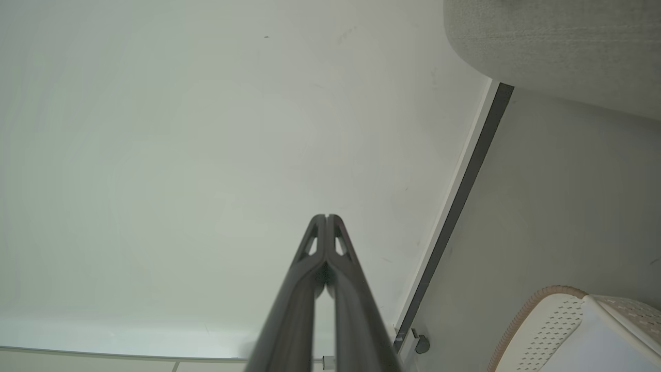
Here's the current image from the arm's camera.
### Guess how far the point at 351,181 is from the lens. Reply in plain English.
It's about 27.7 in away.

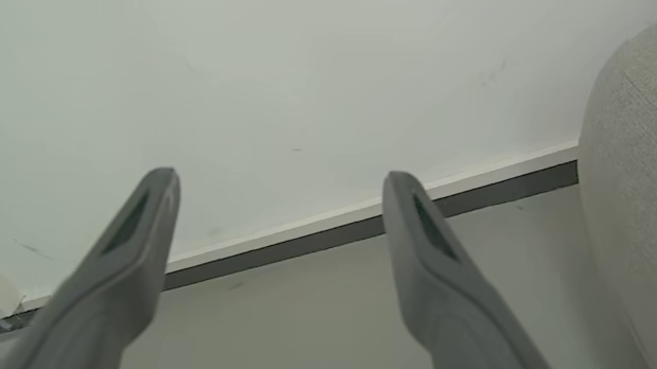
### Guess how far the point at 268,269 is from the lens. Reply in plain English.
It's about 35.0 in away.

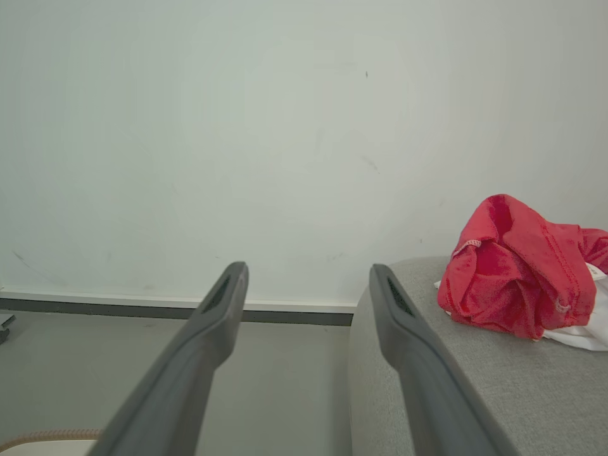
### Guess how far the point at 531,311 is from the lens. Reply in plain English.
It's about 9.9 in away.

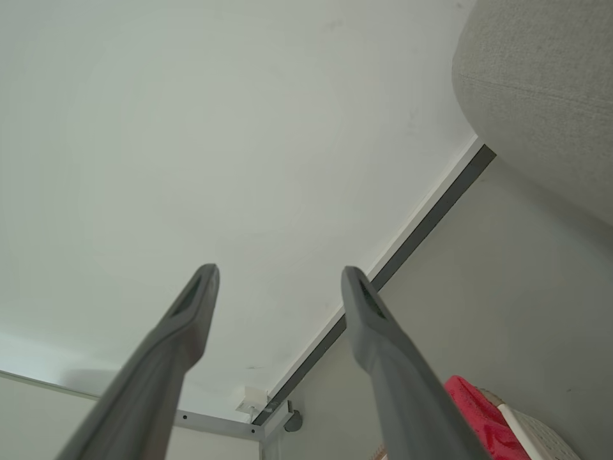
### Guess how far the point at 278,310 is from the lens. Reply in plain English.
It's about 33.7 in away.

